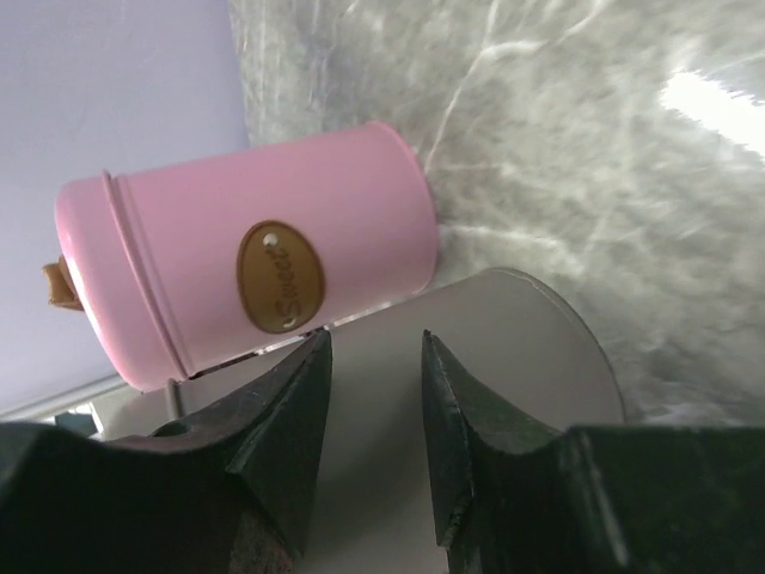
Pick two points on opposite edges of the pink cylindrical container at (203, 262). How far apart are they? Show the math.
True size ≈ 16.0 cm
Opposite edges: (79, 296), (427, 185)
Size in the image = sqrt((427 - 79)^2 + (296 - 185)^2) = 365 px
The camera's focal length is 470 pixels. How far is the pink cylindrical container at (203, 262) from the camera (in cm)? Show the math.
Distance from the camera = focal length * true size / size in the image = 470 * 16.0 / 365 = 20.6 cm
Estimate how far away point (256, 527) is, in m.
0.074
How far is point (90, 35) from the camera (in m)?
0.463
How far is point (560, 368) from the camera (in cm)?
16.4
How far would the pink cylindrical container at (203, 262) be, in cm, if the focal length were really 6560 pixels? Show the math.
Distance from the camera = focal length * true size / size in the image = 6560 * 16.0 / 365 = 287.6 cm
